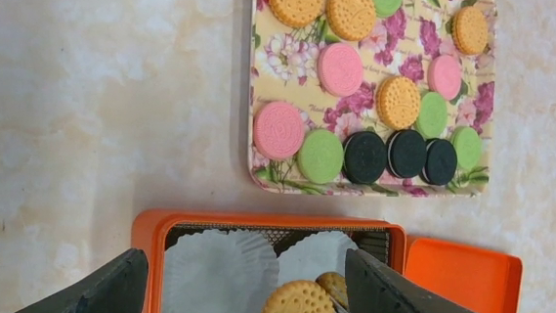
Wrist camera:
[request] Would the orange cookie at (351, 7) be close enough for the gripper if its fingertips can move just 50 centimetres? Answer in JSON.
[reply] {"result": true}
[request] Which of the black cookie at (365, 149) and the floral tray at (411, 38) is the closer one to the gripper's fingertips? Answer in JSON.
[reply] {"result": "black cookie"}
